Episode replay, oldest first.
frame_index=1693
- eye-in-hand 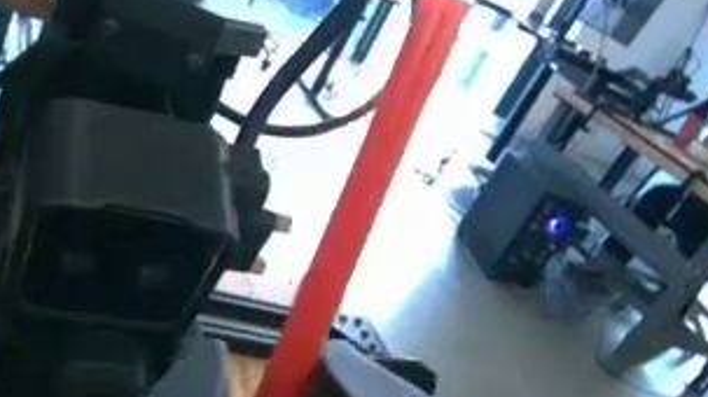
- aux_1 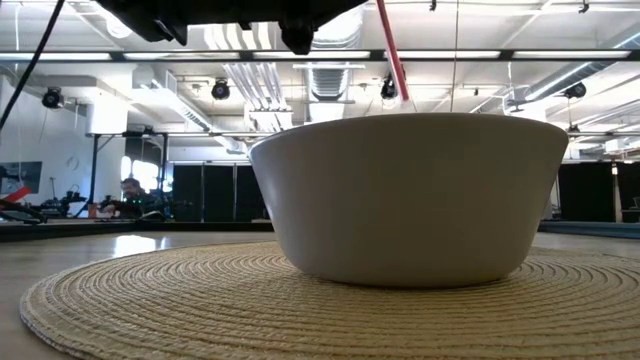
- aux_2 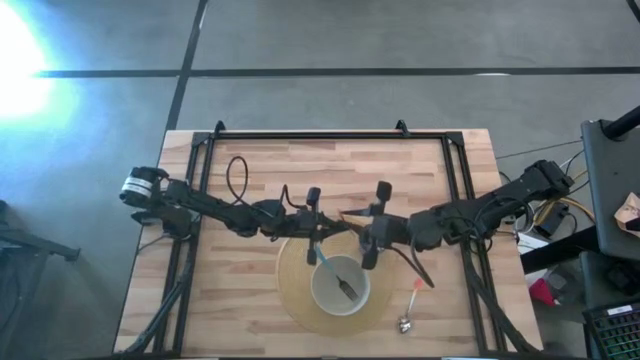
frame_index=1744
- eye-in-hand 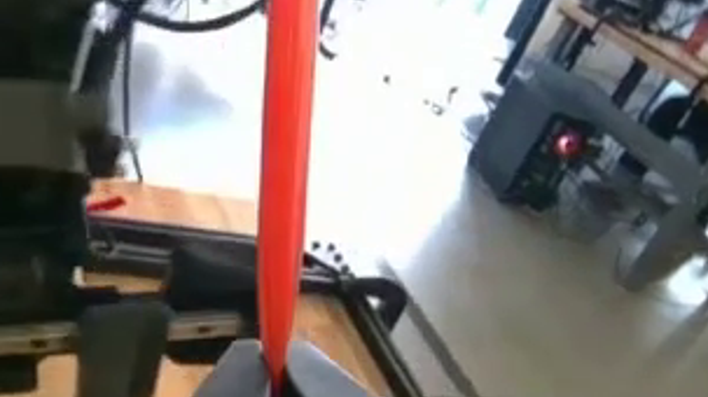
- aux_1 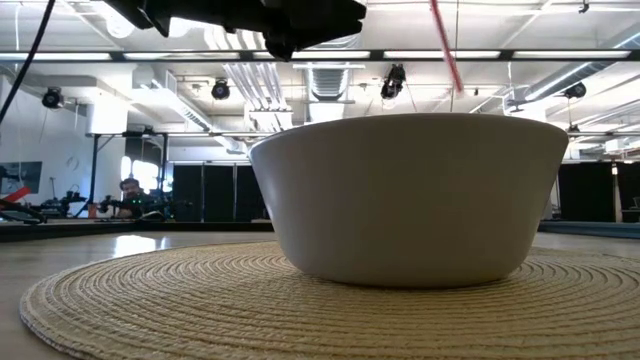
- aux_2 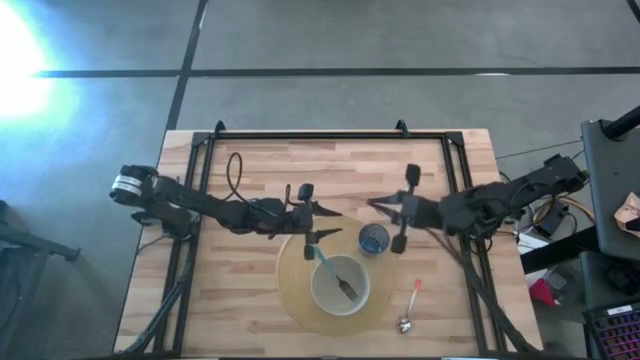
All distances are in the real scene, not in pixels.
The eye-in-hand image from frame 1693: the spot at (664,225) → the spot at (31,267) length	12.0 ft
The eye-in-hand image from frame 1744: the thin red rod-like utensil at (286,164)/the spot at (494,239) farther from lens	the spot at (494,239)
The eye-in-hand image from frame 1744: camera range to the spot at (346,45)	16.1 ft
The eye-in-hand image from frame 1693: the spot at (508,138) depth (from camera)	15.3 ft
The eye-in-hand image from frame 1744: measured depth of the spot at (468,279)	9.6 ft
